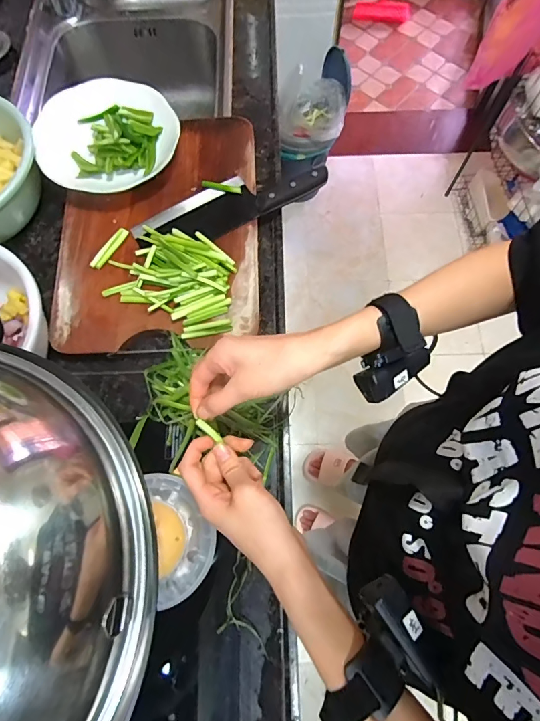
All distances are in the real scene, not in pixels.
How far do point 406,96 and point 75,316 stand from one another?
1902 millimetres

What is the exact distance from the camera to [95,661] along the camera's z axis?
36.3cm

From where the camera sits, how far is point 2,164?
58.0 centimetres

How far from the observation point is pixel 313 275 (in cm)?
146.6

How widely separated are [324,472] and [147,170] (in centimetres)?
91.3

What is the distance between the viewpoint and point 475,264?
330 millimetres

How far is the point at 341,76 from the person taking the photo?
1.295m

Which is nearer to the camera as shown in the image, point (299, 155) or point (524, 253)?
point (524, 253)

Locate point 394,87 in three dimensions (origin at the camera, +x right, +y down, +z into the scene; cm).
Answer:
(57.5, -125.6, 184.2)

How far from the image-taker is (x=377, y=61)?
6.191 ft

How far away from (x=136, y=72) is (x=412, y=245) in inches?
41.30

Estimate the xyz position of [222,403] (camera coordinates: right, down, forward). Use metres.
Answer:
(-0.040, 0.036, 0.332)

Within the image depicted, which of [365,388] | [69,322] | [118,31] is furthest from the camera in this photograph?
[118,31]

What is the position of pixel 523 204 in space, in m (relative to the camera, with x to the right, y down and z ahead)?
(0.746, -0.457, 1.175)

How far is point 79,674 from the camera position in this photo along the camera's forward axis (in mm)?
350

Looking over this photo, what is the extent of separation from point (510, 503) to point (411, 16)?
258.7cm

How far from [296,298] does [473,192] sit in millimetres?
730

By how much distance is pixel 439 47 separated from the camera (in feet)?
6.309

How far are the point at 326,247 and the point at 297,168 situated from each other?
28.7cm

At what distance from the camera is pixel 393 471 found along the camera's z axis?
418 mm

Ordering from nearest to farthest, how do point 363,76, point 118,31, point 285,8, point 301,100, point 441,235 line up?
1. point 118,31
2. point 285,8
3. point 301,100
4. point 441,235
5. point 363,76

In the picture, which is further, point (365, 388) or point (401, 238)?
point (401, 238)

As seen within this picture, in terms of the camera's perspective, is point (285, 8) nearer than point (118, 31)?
No
